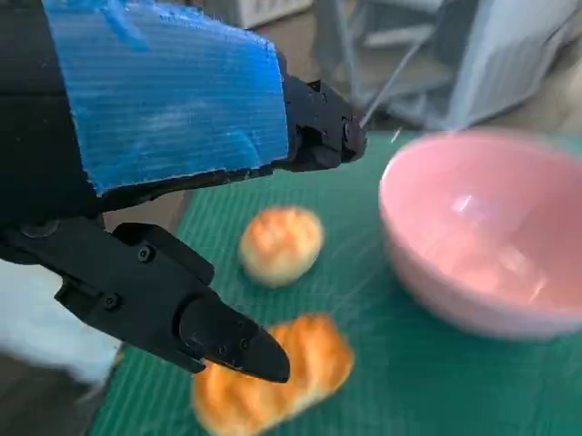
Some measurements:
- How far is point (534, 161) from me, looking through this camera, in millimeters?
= 318
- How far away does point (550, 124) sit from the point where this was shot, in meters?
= 1.447
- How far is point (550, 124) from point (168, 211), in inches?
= 64.4
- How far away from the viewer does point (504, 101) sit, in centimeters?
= 154.2
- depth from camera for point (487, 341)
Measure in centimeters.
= 29.1
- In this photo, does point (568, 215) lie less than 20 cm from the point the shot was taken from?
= Nope.
